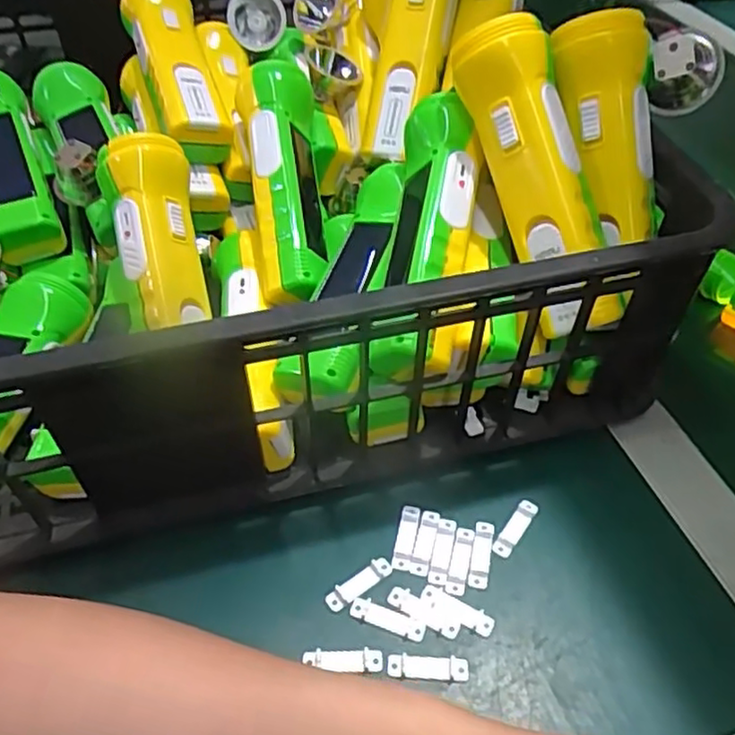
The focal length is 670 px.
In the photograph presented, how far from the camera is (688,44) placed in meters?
0.35

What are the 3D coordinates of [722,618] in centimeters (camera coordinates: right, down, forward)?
(17.8, 12.5, 33.8)

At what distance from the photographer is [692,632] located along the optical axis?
0.33m

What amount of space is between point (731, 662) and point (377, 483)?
192 mm

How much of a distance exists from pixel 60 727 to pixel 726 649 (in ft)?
0.97

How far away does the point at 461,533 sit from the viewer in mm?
357

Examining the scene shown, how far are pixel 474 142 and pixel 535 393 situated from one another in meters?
0.15

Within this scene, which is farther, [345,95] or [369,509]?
[345,95]

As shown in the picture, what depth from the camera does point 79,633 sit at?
268 mm

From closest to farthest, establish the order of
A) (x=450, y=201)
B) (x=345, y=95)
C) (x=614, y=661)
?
1. (x=614, y=661)
2. (x=450, y=201)
3. (x=345, y=95)

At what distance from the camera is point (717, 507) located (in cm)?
37.6

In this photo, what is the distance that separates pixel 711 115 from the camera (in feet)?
2.27

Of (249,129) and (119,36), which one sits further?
(119,36)

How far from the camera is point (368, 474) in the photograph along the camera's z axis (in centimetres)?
37.6

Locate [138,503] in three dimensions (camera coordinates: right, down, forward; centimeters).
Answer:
(-11.9, 7.0, 34.9)

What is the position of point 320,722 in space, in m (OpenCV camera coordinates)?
(-0.018, 0.134, 0.255)

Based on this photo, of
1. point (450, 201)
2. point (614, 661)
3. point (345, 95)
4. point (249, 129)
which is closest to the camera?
point (614, 661)

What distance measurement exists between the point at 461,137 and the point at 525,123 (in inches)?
1.72

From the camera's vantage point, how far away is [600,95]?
0.35 meters

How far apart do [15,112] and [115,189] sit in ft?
0.54

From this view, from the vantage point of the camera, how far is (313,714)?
10.08 inches

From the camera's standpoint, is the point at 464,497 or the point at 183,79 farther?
the point at 183,79

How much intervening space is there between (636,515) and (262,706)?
0.23m
